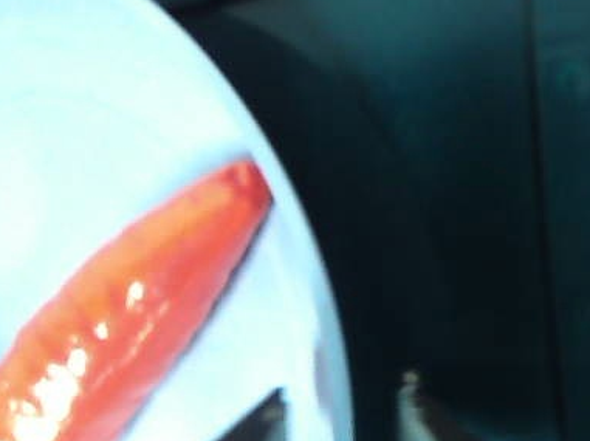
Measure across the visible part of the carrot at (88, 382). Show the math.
True span ≈ 3.0 cm
Opposite edges: (25, 325), (129, 420)
Apparent span = √((129 − 25)² + (420 − 325)²) = 141 px
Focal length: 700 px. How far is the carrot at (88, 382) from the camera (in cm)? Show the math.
Distance from the camera = focal length × true span ÷ apparent span = 700 × 3.0 ÷ 141 = 14.9 cm
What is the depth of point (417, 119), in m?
0.135
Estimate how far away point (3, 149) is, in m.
0.178
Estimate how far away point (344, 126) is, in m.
0.142
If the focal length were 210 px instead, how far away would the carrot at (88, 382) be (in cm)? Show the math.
Distance from the camera = focal length × true span ÷ apparent span = 210 × 3.0 ÷ 141 = 4.5 cm
